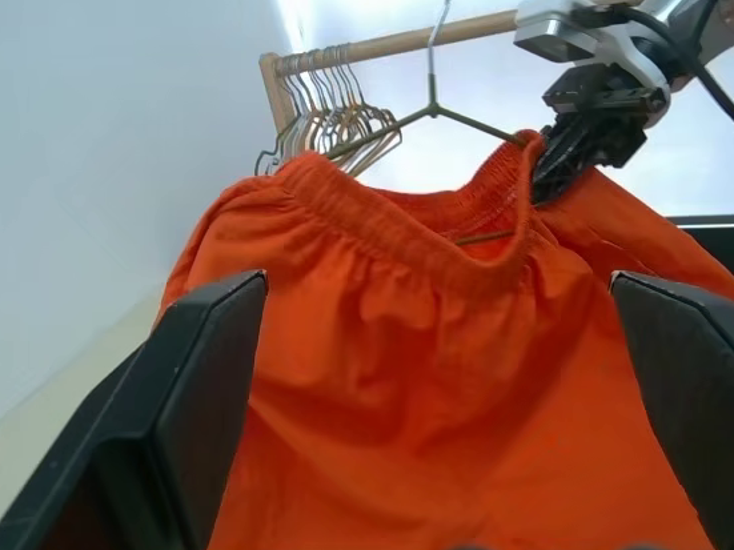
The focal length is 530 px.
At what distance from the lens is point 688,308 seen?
0.080m

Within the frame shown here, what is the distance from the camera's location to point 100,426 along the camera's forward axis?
0.063 metres

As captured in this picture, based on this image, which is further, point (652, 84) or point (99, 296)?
point (99, 296)

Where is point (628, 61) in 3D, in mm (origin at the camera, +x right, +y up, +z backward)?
(165, 136, -320)

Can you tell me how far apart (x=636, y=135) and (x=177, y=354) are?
0.364 m

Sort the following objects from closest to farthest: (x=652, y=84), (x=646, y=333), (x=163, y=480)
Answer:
(x=163, y=480) → (x=646, y=333) → (x=652, y=84)

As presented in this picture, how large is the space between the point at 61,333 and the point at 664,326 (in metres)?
0.732

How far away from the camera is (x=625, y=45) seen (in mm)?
320

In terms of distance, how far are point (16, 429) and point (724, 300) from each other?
0.707 meters

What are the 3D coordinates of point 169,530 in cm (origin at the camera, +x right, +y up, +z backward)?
(-2.6, -3.4, -7.1)

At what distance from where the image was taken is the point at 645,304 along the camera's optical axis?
0.309 feet

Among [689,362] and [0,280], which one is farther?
[0,280]

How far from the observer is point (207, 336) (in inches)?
2.97

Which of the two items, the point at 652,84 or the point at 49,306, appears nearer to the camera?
the point at 652,84

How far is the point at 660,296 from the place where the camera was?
0.291ft

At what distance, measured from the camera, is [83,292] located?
71.2cm

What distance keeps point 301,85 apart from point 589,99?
558mm

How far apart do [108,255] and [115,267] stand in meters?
0.020

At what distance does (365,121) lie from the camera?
2.766 feet

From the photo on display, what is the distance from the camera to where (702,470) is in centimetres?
7.6

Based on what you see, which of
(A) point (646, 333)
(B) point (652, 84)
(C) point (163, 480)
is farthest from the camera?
(B) point (652, 84)

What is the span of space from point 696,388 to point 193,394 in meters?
0.073

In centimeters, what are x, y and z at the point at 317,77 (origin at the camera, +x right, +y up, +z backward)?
(-7.6, 30.4, -80.2)
